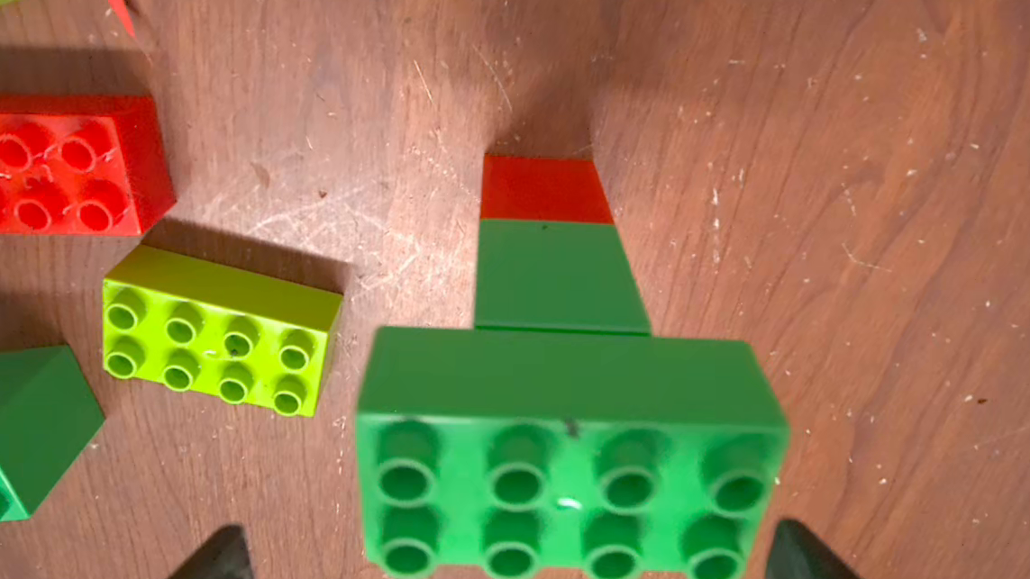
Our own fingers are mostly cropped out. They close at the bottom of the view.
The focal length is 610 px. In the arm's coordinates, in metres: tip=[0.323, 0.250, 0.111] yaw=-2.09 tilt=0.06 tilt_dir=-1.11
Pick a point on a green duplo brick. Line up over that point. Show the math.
Green duplo brick: at (567, 434)
Where the gripper would land: (517, 559)
Error right in the picture ~ 0.007 m
Error up in the picture ~ 0.027 m
Picture right, in the arm's axes = (cos(yaw), sin(yaw)) = (cos(-2.09), sin(-2.09)) = (-0.496, -0.868)
Picture up, in the arm's axes = (-sin(yaw), cos(yaw)) = (0.868, -0.496)
Move = error right * picture right + error up * picture up = 0.007 * (-0.496, -0.868) + 0.027 * (0.868, -0.496) = (0.020, -0.019) m
Target = tip + move = (0.323, 0.250) + (0.020, -0.019) = (0.343, 0.231) m
Length of the move = sqrt(0.020**2 + (-0.019)**2) = 0.028 m
Lined up before the move (within 0.02 m)? 0.028 >= 0.02, so no
